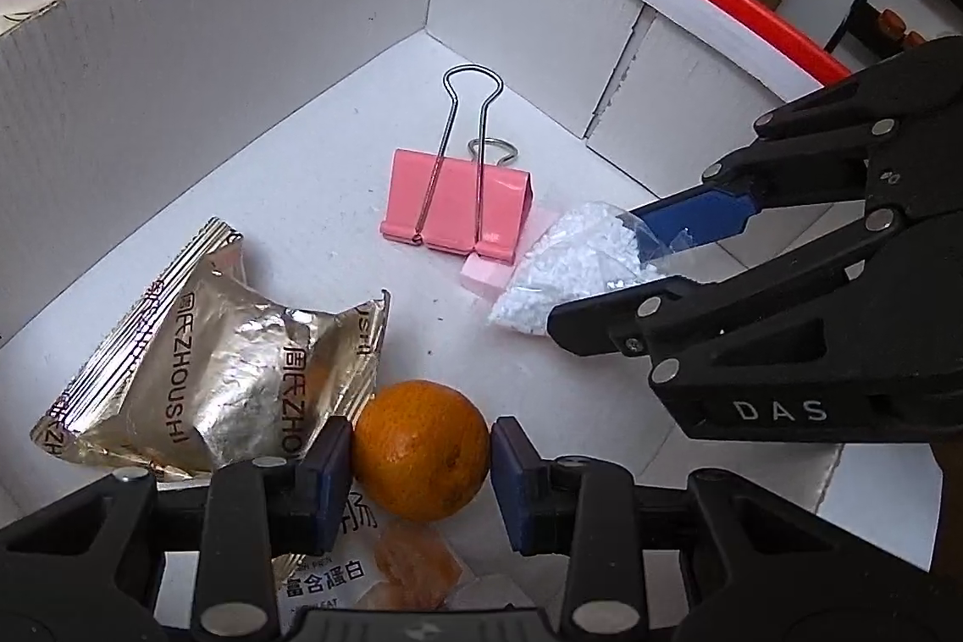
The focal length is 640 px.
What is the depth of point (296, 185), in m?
0.25
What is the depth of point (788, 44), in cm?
17.8
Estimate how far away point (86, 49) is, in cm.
15.7
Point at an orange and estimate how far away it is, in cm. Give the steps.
Position in the image: (420, 440)
Edges: (363, 411), (478, 488)
Size in pixels = √((478 − 363)² + (488 − 411)²) = 138 px
Physical size ≈ 3.2 cm
Distance from the camera = focal length × physical size ÷ size in pixels = 640 × 3.2 ÷ 138 = 14.8 cm
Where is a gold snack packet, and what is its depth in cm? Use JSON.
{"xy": [213, 375], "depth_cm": 16.3}
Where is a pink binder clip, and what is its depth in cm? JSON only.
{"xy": [462, 207], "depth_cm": 22.4}
